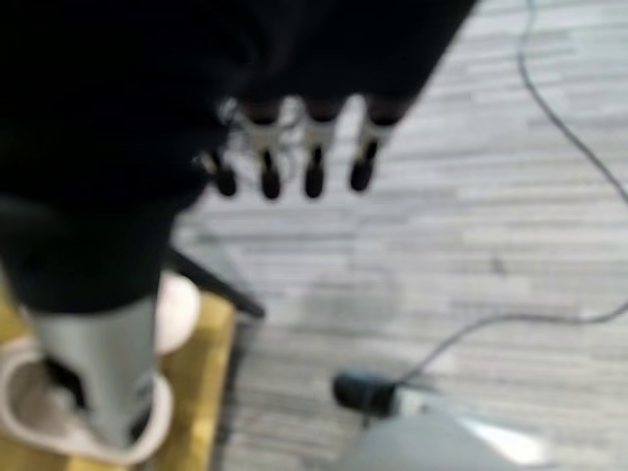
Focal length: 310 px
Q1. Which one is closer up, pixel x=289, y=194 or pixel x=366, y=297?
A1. pixel x=366, y=297

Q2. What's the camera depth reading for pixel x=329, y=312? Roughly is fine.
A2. 673 millimeters

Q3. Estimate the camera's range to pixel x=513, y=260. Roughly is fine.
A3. 619 millimeters

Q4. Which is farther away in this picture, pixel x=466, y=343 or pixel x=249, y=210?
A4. pixel x=249, y=210

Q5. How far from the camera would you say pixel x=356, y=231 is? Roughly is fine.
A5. 732 millimeters

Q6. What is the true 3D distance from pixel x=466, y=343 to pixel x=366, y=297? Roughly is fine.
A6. 202 millimeters

